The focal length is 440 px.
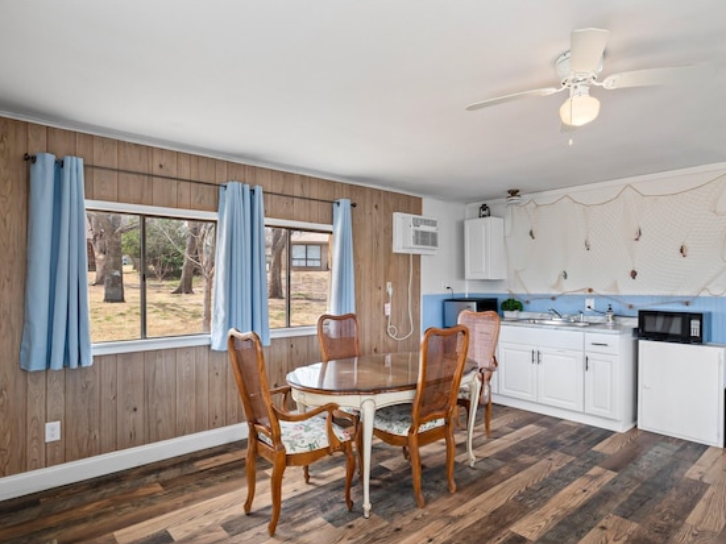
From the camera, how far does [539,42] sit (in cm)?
185

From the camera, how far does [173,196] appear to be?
3456 millimetres

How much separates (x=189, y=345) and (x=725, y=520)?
144 inches

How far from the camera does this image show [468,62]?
6.73 feet

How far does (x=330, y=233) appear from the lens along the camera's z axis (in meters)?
4.43

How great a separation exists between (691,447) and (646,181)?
241 cm

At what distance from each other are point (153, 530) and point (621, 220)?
4616 millimetres

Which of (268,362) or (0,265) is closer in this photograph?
(0,265)

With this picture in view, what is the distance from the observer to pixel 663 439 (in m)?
3.63

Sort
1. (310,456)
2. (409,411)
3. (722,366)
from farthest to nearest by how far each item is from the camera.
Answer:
(722,366), (409,411), (310,456)

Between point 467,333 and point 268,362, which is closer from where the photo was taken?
point 467,333

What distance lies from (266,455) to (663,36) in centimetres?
271

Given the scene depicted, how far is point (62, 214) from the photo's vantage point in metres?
2.88

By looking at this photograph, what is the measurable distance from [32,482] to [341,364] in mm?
2061

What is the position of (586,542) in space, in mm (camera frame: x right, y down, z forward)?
(1149, 1385, 2226)

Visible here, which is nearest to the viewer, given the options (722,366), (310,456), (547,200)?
(310,456)

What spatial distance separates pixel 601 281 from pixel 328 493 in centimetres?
348

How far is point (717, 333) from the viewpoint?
3786mm

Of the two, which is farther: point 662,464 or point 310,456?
point 662,464

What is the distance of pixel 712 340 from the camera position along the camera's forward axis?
12.5 feet

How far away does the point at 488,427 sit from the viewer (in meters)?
3.72

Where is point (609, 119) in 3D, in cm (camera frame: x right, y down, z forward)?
(157, -97, 277)

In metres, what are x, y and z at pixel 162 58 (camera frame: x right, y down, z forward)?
(-0.92, -0.98, 2.08)
